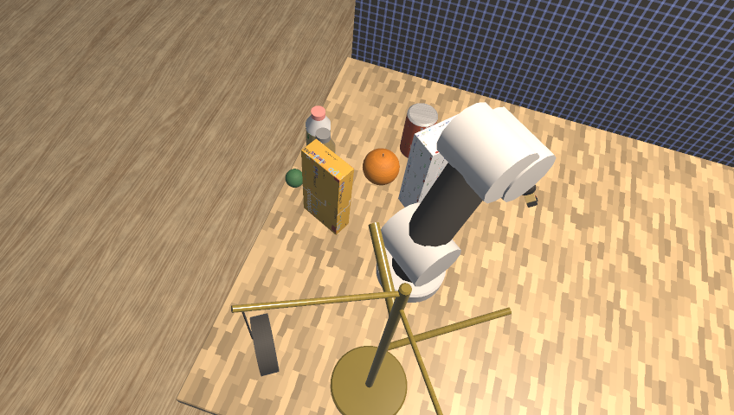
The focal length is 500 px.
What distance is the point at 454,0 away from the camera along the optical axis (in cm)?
117.0

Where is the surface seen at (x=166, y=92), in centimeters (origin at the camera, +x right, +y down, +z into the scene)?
(-96.7, -55.8, 243.2)

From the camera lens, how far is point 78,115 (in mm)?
2315

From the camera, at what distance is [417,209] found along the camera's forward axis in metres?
0.848

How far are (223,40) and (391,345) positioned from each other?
2376 mm

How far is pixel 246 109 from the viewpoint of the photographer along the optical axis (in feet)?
7.929

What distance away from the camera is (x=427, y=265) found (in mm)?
835

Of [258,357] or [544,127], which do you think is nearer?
[258,357]

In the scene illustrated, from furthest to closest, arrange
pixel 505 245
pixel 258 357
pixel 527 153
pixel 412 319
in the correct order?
pixel 505 245, pixel 412 319, pixel 527 153, pixel 258 357

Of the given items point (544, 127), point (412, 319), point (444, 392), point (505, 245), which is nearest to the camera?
point (444, 392)

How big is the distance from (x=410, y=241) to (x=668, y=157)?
76.4 cm

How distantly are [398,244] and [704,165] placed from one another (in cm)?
84.4

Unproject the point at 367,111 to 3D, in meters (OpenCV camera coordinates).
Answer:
(0.001, -0.230, 1.209)

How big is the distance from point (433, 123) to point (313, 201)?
29.8cm

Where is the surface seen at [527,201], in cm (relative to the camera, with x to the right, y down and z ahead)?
(29.9, -1.0, 94.0)

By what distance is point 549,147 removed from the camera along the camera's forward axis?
3.931ft

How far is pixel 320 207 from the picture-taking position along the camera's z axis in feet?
3.254

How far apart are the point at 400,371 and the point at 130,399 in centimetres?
124.5

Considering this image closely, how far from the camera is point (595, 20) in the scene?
110.5cm

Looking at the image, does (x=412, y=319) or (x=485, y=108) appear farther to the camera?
(x=412, y=319)

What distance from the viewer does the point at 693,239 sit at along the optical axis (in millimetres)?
1094

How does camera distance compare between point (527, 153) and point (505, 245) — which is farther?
point (505, 245)

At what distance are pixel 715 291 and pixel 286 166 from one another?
1.671 metres
